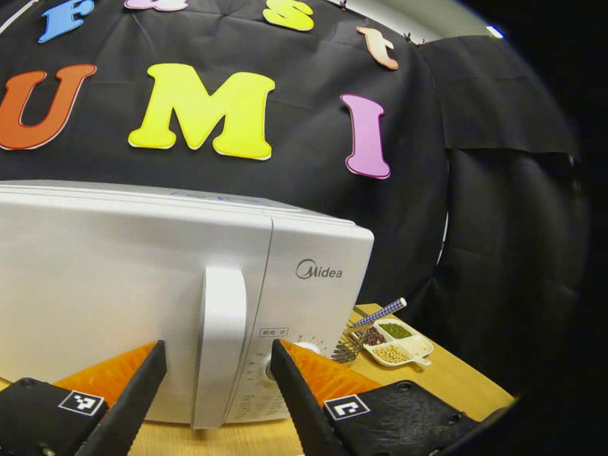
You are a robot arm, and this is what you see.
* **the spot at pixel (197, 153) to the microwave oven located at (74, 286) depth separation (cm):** 41.8
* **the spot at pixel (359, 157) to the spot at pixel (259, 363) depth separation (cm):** 52.8
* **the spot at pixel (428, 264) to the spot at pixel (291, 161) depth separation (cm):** 22.2
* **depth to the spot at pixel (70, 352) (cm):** 8.9
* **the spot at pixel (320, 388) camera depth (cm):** 9.2
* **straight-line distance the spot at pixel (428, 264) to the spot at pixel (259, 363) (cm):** 84.5
